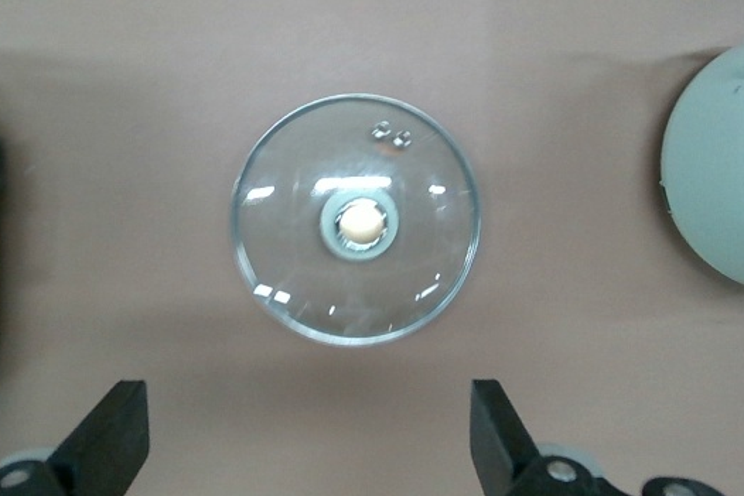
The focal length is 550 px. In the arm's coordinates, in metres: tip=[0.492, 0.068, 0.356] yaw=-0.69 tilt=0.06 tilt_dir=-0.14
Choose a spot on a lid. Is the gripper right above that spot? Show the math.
Lid: pixel (355, 201)
Where the gripper would land: (315, 229)
Offset right in the image: about 0.036 m
Offset up in the image: about 0.030 m
Image right, in the arm's axes = (cos(yaw), sin(yaw)) = (cos(-0.69), sin(-0.69)) = (0.771, -0.637)
Image up, in the arm's axes = (-sin(yaw), cos(yaw)) = (0.637, 0.771)
Move = offset right * image right + offset up * image up = 0.036 * (0.771, -0.637) + 0.030 * (0.637, 0.771) = (0.047, 0.000) m
New position = tip + move = (0.492, 0.068) + (0.047, 0.000) = (0.539, 0.068) m
Length of the move = sqrt(0.047^2 + 0.000^2) = 0.047 m
Lined up (within 0.02 m)? 0.047 >= 0.02, so no
